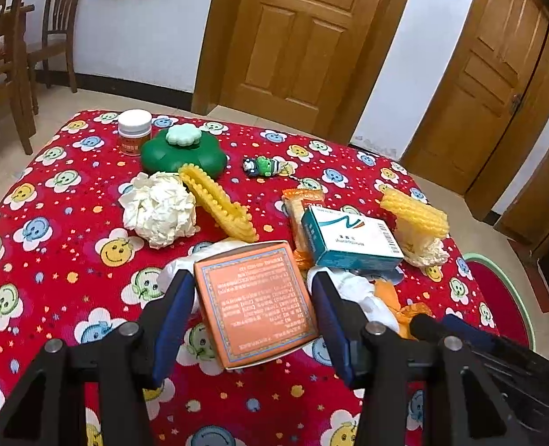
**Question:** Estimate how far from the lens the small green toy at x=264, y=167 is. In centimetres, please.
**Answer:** The depth is 30.3 cm.

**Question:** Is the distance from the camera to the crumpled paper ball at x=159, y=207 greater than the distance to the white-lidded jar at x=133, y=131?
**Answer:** No

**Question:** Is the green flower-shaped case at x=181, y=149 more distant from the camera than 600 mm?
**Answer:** No

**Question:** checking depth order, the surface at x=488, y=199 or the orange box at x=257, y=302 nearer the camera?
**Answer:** Closer: the orange box at x=257, y=302

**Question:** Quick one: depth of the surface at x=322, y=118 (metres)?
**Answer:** Somewhere near 1.647 m.

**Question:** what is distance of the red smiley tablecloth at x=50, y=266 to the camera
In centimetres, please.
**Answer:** Approximately 15.6 cm.

